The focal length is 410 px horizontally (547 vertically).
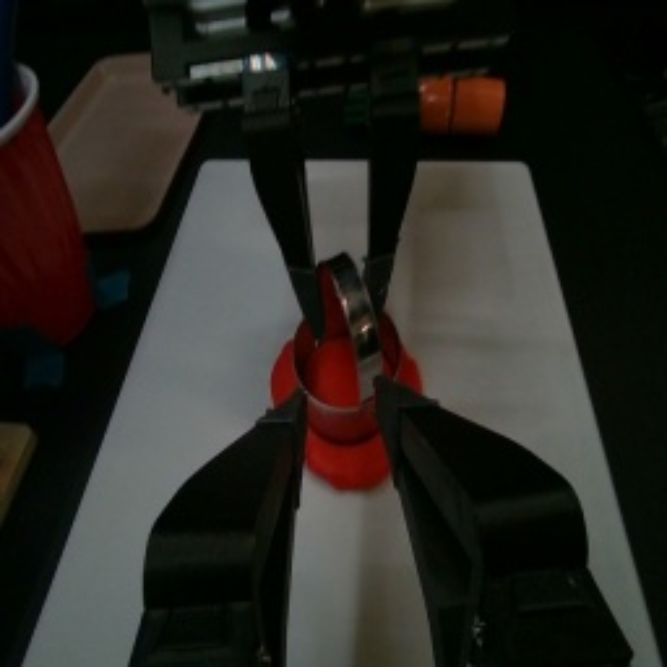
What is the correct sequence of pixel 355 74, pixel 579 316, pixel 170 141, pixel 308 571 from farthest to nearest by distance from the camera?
1. pixel 170 141
2. pixel 579 316
3. pixel 308 571
4. pixel 355 74

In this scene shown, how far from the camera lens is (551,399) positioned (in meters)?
0.23

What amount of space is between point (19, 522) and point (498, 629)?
25.1 cm

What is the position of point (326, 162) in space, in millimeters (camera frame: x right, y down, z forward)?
(-8, -115, 353)

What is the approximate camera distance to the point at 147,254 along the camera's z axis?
312mm

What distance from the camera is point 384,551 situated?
20.0 centimetres

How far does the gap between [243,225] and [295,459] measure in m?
0.23

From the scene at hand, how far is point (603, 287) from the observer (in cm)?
27.1

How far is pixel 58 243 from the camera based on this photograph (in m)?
0.23

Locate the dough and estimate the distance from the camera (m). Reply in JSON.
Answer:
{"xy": [334, 449], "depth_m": 0.210}

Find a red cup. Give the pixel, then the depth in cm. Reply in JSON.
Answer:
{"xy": [32, 222], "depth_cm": 20.7}

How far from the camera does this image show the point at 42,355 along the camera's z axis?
0.26m

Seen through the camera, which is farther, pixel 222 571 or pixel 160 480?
pixel 160 480

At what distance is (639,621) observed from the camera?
17.9 centimetres

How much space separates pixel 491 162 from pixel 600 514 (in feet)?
0.73

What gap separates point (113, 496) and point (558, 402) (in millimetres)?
253

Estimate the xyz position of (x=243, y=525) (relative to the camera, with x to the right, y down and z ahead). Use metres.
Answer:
(-0.017, 0.025, 0.073)

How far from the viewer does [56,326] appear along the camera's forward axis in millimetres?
249

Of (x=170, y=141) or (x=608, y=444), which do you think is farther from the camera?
(x=170, y=141)
